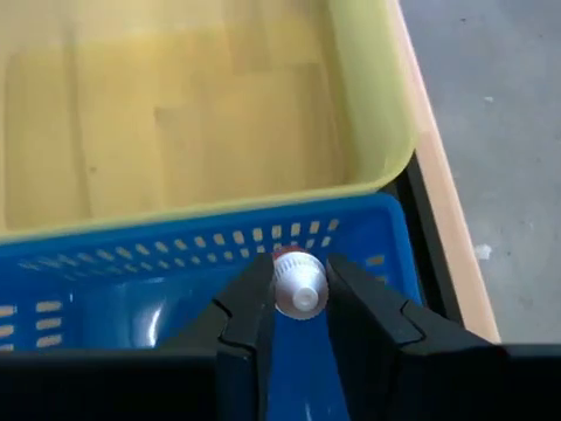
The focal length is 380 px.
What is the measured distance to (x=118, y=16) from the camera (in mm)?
200

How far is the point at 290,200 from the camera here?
12.2cm

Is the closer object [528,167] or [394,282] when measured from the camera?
[394,282]

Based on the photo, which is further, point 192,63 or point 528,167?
point 528,167

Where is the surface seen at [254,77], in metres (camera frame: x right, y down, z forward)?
(-0.014, -0.068, 0.195)

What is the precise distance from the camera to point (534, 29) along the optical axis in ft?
3.799

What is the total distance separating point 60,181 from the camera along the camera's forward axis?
18.2 cm

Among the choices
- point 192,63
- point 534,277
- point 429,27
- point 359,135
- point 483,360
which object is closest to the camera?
point 483,360

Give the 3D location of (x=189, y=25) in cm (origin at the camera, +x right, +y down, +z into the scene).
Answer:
(-4.8, -9.8, 19.8)

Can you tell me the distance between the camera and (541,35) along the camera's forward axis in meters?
1.153

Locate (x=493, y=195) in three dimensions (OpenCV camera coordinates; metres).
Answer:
(0.580, -0.040, 1.043)

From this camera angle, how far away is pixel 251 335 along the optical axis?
2.48 inches

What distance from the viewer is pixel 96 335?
168 mm

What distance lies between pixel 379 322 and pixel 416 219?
0.125 meters

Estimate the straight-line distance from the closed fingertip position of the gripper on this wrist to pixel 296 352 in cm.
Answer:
7.3

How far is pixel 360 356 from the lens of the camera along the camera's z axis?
76 millimetres

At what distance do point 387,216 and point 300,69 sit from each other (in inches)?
4.17

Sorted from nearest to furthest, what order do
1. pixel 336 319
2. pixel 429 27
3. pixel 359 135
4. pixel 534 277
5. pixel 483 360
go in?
pixel 483 360 → pixel 336 319 → pixel 359 135 → pixel 534 277 → pixel 429 27

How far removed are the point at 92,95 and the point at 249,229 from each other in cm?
12.4

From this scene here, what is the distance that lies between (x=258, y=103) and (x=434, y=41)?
3.776ft

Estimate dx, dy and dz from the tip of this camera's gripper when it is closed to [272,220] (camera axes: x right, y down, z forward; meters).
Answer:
(-0.010, -0.015, 0.017)

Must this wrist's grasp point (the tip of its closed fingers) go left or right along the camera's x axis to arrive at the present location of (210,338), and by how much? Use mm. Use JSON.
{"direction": "left", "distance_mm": 19}

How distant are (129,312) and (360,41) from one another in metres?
0.155

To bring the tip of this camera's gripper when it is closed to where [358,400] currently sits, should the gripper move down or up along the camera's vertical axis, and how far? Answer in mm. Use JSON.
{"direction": "down", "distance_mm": 21}

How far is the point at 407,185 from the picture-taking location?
0.601ft

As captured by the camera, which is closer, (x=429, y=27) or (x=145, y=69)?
(x=145, y=69)
